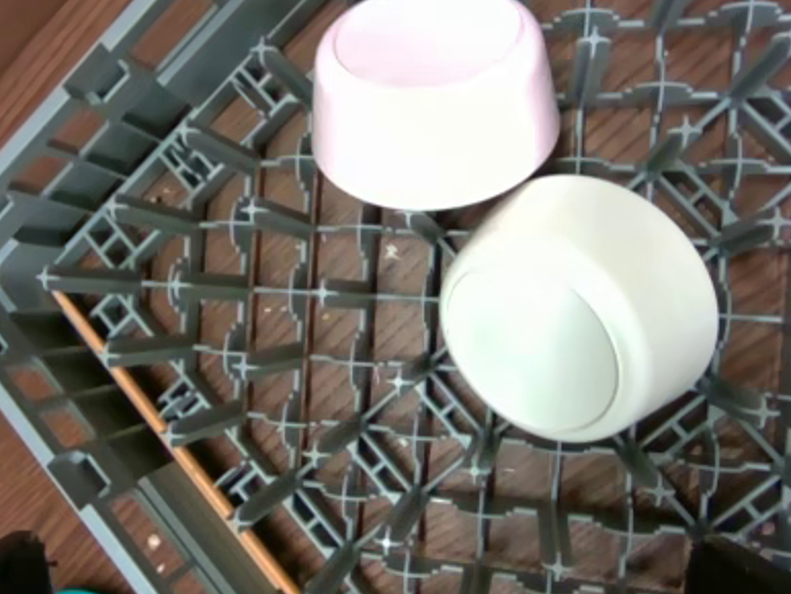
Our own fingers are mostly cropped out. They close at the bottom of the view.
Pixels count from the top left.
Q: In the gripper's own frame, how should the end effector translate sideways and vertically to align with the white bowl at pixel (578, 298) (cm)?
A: 7.9 cm to the right and 2.2 cm down
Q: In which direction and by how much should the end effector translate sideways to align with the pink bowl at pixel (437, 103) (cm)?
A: 2.7 cm to the right
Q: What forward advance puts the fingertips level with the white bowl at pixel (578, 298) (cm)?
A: 15.9 cm
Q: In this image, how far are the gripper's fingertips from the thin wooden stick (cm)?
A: 31.2 cm
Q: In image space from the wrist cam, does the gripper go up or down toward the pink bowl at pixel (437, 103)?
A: up
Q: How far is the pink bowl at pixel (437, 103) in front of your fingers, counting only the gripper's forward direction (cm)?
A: 20.5 cm
